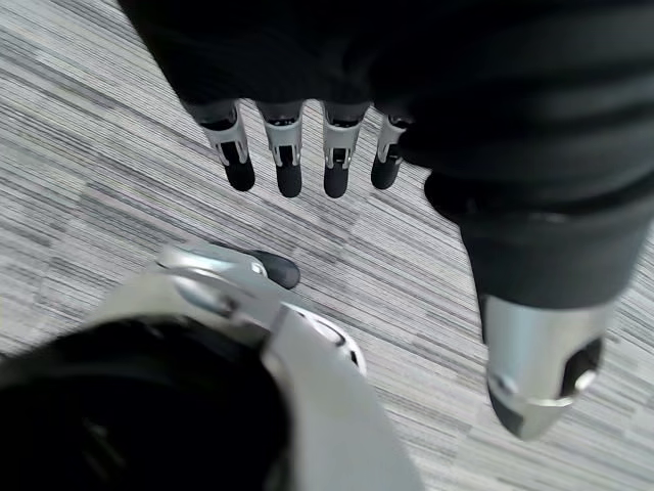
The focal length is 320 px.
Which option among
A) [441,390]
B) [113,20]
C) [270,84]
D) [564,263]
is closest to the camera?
[564,263]

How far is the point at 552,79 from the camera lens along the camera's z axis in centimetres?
3.8

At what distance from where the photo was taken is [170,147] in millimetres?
560

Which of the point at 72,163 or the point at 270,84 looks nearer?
the point at 270,84

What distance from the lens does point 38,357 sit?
0.12 meters

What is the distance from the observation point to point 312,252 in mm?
615

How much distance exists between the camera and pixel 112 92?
0.54m

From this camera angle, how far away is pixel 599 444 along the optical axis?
0.76 meters

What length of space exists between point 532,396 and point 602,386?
0.90m

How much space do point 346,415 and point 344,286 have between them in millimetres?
504

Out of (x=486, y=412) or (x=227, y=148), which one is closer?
(x=227, y=148)

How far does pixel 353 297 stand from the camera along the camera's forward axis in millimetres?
636

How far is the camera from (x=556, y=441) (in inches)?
29.10

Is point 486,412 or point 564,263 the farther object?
point 486,412

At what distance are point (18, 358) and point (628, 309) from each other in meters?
1.00

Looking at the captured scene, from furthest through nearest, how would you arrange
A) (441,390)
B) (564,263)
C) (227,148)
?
(441,390)
(227,148)
(564,263)

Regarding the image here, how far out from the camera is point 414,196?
0.63 meters

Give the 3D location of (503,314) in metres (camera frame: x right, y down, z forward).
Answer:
(0.042, 0.012, 0.079)

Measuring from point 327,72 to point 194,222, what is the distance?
57.3 cm

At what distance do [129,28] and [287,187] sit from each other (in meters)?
0.56

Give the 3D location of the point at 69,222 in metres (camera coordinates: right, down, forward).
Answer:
(-0.449, -0.071, 0.550)

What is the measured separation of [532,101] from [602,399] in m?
0.99

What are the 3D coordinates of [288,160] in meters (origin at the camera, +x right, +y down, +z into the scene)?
(-0.024, -0.056, 0.173)
